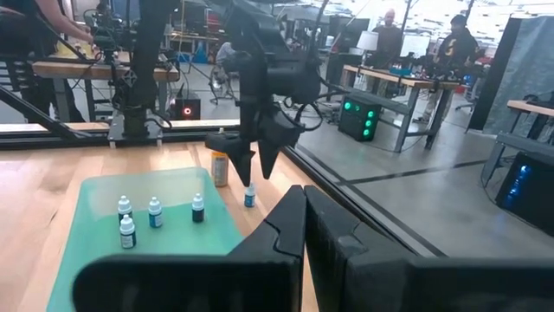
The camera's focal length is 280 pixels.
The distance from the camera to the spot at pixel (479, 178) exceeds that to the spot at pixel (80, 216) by 244 cm.
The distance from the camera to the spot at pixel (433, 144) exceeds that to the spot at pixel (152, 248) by 323 cm.
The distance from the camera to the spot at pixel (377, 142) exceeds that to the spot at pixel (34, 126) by 284 cm.
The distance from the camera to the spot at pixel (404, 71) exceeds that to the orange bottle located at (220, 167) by 267 cm.
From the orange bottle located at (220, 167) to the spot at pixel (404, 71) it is 327 cm.
